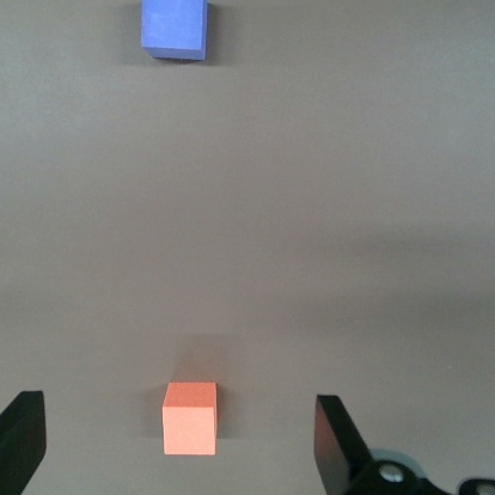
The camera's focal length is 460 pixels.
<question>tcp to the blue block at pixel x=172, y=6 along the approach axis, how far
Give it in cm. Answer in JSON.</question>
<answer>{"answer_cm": 31.2}</answer>
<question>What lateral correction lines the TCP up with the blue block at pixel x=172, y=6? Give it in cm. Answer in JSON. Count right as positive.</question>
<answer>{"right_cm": -2.7}</answer>
